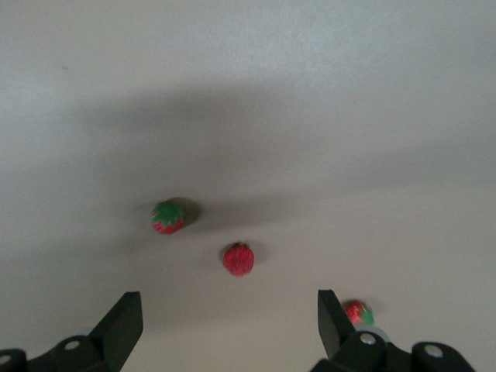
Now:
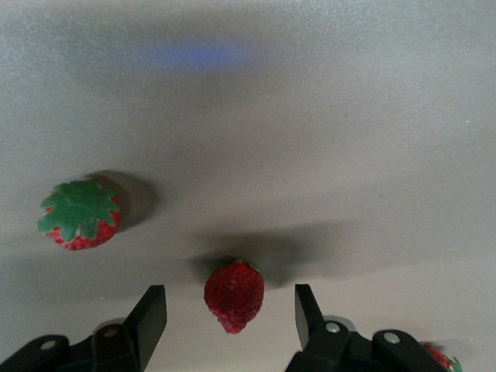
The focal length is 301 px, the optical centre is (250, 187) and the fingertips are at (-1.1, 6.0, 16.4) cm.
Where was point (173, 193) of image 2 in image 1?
[209, 207]
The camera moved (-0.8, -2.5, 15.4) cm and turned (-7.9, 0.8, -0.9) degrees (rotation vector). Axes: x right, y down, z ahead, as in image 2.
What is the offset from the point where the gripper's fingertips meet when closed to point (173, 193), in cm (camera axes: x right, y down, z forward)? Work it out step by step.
In image 1: (209, 207)
Lens distortion: small
Without the rotation = (209, 207) rotated by (7.9, -0.8, 0.9) degrees = (205, 165)
Disparity in x = 205 - 173 = 32 px
Pixels from centre = 205 - 250 = -45 px
Depth = (focal length * move right - pixels from centre * move ahead) / disparity = (301 * (-0.8) - (-45) * 15.4) / 32 = (-240.8 - (-693)) / 32 = 452.2 / 32 = 14.1 cm
Right of the camera = (x - centre x) * depth / focal length = (173 - 250) * 14.1 / 301 = -3.6 cm
Down from the camera = (y - centre y) * depth / focal length = (193 - 187) * 14.1 / 301 = 0.3 cm
From the fingertips = (right, down, depth) - fingertips = (-3.6, 0.3, 14.1) - (-1.1, 6.0, 16.4) = (-2.5, -5.7, -2.3) cm
Would closing now pinch that exact spot? no
